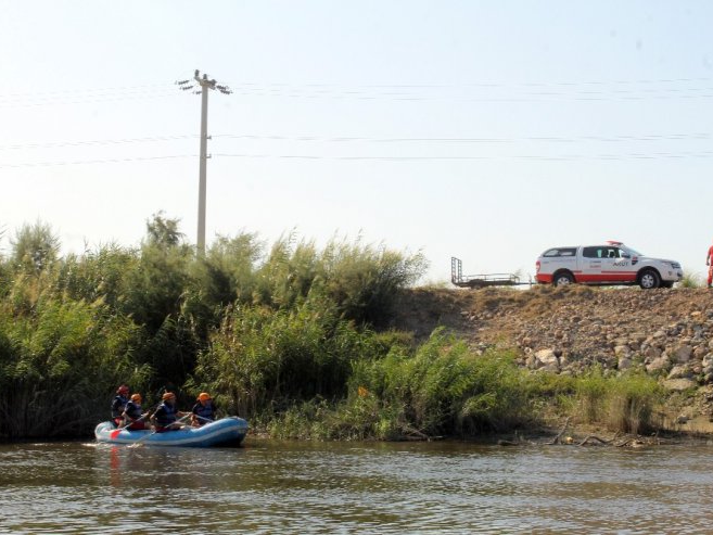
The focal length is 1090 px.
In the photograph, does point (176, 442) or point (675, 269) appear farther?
point (675, 269)

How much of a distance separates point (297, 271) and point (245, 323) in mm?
4634

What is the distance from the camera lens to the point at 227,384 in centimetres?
2978

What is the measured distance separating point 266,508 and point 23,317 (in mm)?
15500

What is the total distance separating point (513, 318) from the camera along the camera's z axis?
35.8 meters

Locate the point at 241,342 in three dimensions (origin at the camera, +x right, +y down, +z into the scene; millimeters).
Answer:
(-3154, 2054, 29871)

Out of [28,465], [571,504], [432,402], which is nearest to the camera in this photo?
[571,504]

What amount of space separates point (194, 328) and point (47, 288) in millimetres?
4622

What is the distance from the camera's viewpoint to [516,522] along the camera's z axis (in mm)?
16367

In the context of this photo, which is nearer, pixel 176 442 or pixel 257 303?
pixel 176 442

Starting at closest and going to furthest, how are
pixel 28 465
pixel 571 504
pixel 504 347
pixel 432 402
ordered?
pixel 571 504
pixel 28 465
pixel 432 402
pixel 504 347

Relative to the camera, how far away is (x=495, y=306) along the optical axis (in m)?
37.2

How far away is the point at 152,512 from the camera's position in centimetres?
1709

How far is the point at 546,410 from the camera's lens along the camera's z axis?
2875cm

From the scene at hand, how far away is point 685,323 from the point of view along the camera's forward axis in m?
32.3

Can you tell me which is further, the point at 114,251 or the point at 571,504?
the point at 114,251

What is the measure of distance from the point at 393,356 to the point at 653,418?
6792mm

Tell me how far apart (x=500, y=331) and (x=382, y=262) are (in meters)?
4.56

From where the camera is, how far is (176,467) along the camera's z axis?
2283 cm

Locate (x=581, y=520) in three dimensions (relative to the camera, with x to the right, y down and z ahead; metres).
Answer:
(3.39, 3.82, 16.44)

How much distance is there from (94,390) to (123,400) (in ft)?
6.91

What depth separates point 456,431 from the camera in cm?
2741

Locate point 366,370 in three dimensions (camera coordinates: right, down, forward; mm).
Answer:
(256, 2700, 28515)
